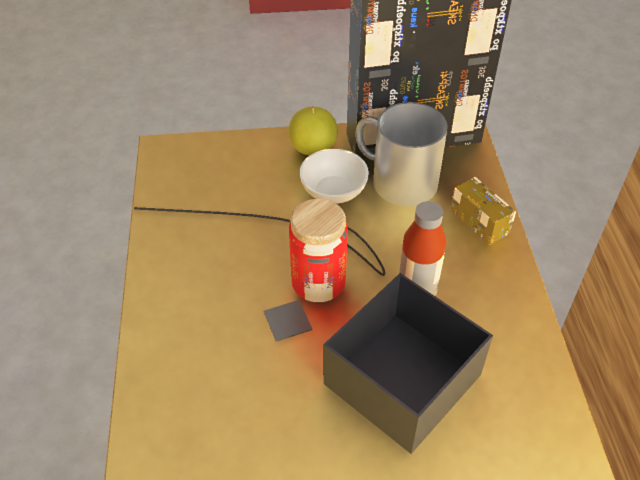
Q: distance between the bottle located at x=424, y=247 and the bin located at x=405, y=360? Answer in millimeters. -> 138 mm
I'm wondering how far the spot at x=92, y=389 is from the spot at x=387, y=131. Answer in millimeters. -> 1206 mm
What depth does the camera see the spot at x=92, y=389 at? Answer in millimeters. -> 1881 mm
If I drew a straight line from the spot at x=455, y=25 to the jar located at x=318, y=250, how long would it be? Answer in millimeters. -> 348 mm
